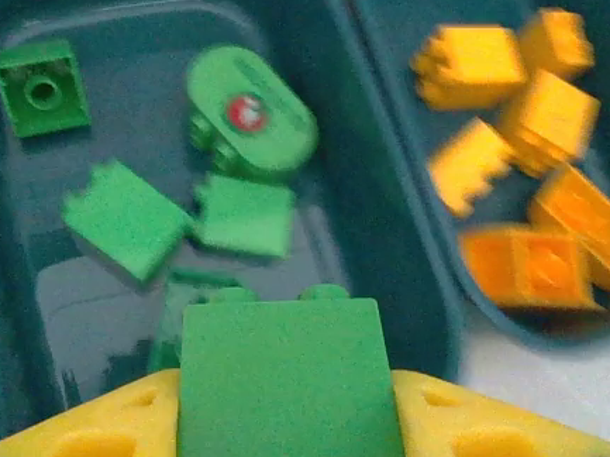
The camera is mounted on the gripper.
- Distance of the green brick seen at (283, 398) from the lens? A rough figure will do.
- 8 centimetres
- Am I right that pixel (176, 107) is closer to the camera than pixel (381, 452), or not? Answer yes or no.
- no
- What is the distance between the camera and pixel (123, 361)? A rough figure will do.
- 23 centimetres
- What is the true 3D distance from pixel (381, 452) to pixel (219, 24)? A rough figure will do.
- 25 centimetres
- Is pixel (41, 74) in front of pixel (219, 24), as seen from the camera? Answer yes or no.
- yes
- How far into the scene is pixel (76, 399), counting from the camera? A rough figure will do.
- 22 centimetres
- Pixel (123, 361) to the green brick seen at (283, 398), how far? A rough figure will do.
- 17 centimetres
